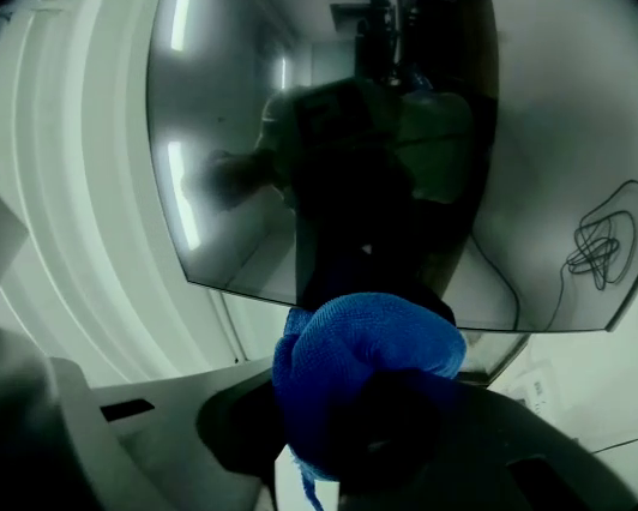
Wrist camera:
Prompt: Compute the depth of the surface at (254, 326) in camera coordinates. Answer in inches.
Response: Looks like 34.4in.

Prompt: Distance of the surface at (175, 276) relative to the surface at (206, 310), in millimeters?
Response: About 270mm.

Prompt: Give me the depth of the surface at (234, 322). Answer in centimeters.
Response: It's about 91.8cm away.

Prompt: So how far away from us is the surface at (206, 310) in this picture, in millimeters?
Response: About 833mm.

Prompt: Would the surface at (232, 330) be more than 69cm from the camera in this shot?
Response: Yes.

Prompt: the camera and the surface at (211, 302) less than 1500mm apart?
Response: Yes.

